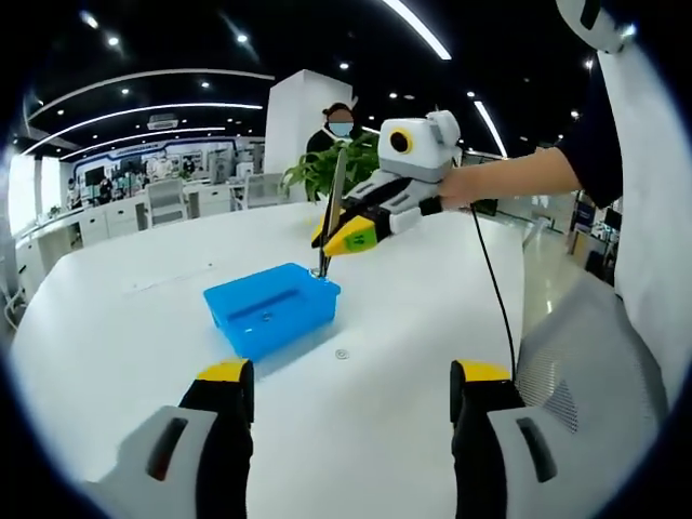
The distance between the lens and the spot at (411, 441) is 156 mm.
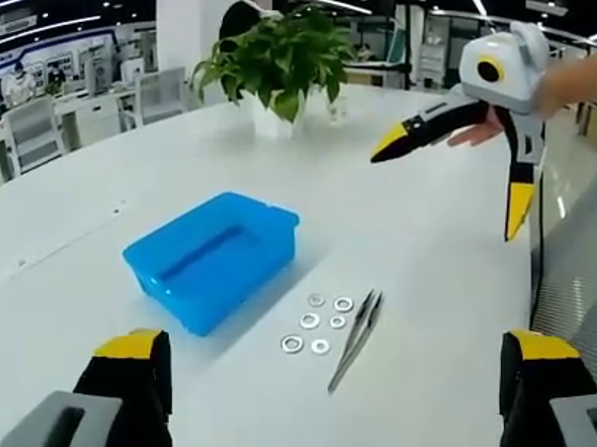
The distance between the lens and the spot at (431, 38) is 4496 mm.
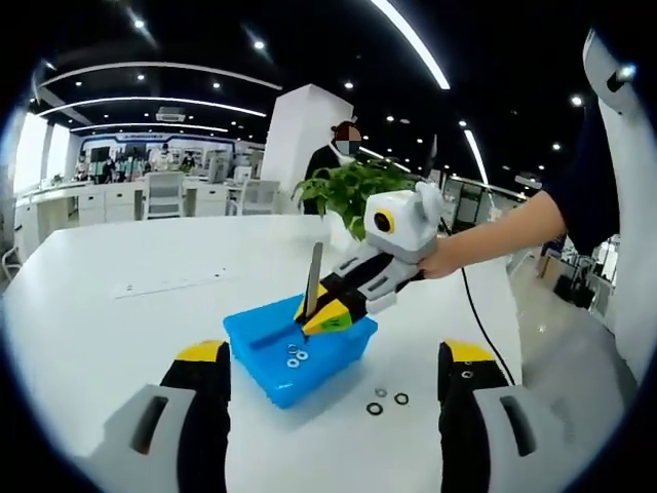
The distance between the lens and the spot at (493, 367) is 66 mm.
